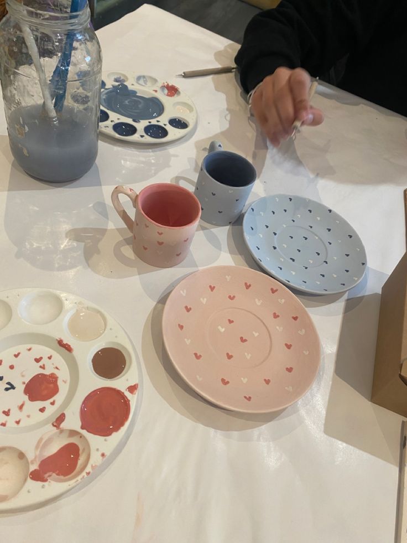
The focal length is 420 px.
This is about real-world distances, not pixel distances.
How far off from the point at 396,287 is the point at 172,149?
0.44 m

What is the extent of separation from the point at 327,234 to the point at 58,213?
429mm

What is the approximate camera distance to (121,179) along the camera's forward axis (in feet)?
2.23

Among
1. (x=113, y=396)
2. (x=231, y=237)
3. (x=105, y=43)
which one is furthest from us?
(x=105, y=43)

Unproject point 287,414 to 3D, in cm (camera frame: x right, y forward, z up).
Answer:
(10, 49, -17)

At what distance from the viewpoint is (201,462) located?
44 cm

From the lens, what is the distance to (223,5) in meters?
2.70

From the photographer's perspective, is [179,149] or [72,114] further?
[179,149]

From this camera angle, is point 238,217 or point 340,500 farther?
point 238,217

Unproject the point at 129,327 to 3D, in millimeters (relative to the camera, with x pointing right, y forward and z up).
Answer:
(-91, 516, -69)

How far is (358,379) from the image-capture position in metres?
0.55

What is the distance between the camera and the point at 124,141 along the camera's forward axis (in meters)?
0.74

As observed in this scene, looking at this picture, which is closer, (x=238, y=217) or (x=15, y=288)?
(x=15, y=288)

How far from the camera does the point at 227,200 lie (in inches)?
24.5

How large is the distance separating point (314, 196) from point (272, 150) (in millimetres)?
131

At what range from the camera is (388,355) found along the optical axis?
0.52 metres

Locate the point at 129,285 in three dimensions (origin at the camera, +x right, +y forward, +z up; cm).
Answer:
(-10, 55, -2)

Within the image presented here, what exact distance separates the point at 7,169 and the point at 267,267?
0.42 m

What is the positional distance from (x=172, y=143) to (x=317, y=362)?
0.48 meters

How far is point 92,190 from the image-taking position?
65 cm

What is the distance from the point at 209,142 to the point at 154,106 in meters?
0.13

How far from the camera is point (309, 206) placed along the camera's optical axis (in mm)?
729

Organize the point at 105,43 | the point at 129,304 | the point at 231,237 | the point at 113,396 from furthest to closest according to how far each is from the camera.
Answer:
the point at 105,43, the point at 231,237, the point at 129,304, the point at 113,396
